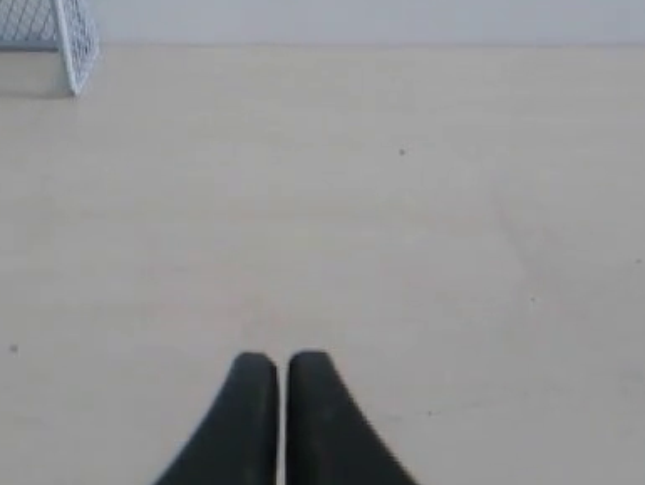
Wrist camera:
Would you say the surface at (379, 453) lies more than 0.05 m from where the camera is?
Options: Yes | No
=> Yes
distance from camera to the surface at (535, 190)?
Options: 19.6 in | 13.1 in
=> 19.6 in
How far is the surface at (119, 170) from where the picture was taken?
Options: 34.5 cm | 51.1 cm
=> 51.1 cm
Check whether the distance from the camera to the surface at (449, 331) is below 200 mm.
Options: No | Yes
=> No
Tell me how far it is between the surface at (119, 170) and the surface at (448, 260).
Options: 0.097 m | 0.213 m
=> 0.213 m
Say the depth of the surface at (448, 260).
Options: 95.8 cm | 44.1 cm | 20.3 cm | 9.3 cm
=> 44.1 cm
